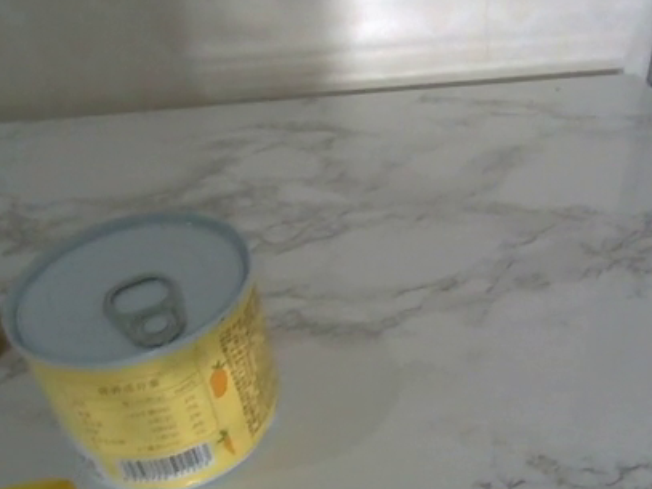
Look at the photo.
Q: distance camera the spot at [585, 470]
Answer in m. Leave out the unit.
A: 0.195
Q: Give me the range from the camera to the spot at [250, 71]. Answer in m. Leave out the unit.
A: 0.477
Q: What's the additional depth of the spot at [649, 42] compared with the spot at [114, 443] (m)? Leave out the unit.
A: 0.282
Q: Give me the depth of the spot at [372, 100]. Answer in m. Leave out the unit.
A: 0.465
